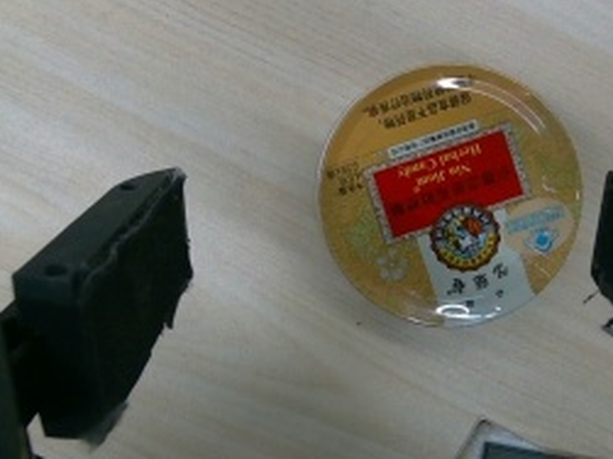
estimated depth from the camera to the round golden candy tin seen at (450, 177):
14.1 centimetres
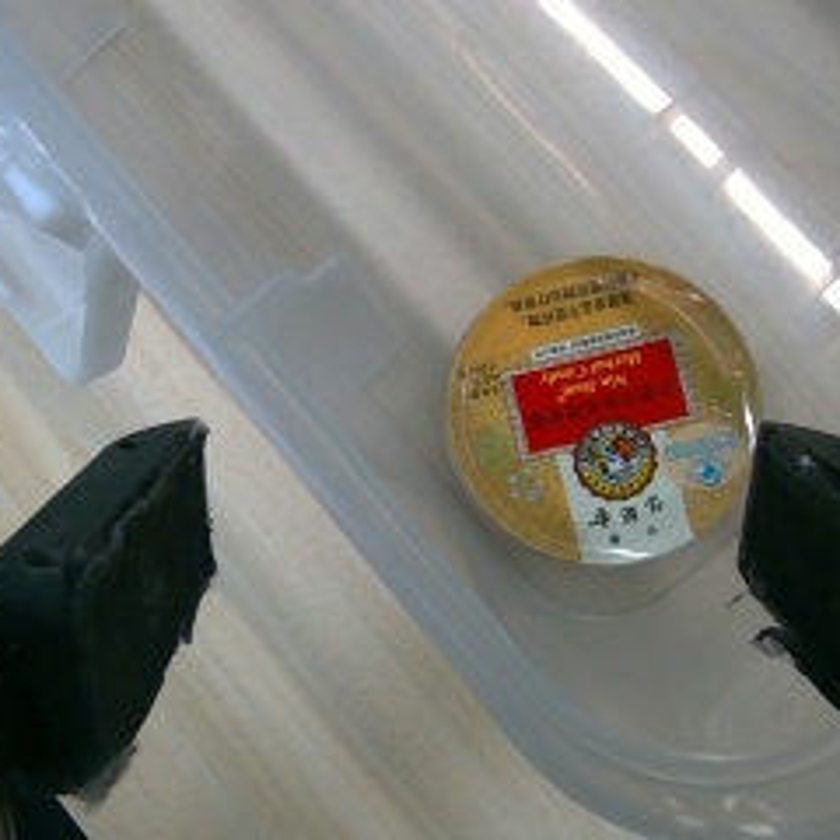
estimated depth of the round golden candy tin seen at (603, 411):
16.8 centimetres
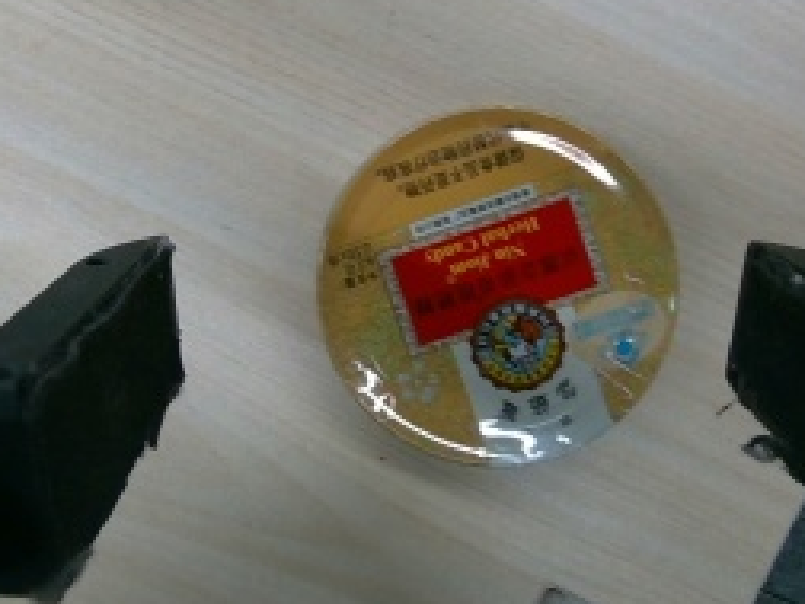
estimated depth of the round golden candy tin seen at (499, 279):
13.5 centimetres
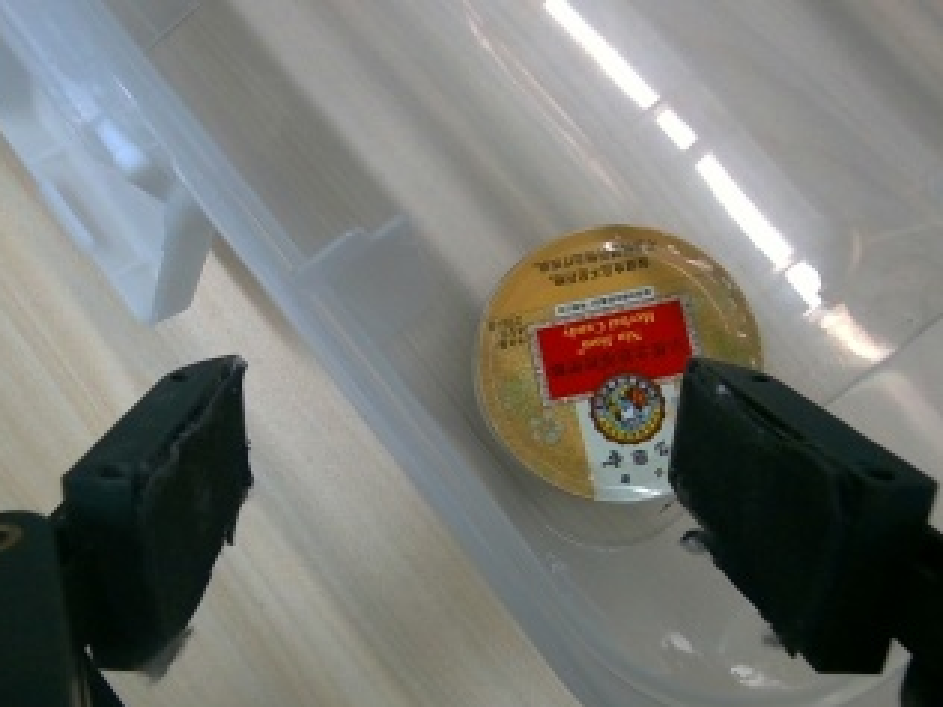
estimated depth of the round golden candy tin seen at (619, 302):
16.0 centimetres
